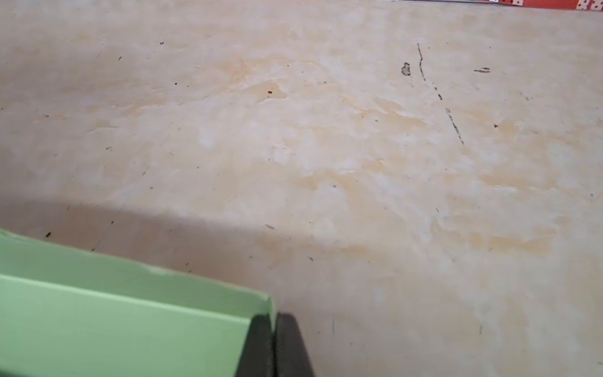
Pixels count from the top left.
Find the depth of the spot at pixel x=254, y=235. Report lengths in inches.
10.2 in
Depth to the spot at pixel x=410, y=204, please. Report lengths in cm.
28.3 cm
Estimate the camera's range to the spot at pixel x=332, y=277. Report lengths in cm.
24.6 cm
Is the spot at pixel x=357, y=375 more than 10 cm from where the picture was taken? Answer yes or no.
yes
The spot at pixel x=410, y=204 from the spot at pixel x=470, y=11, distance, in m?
0.307 m
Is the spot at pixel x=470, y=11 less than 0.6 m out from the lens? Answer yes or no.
yes
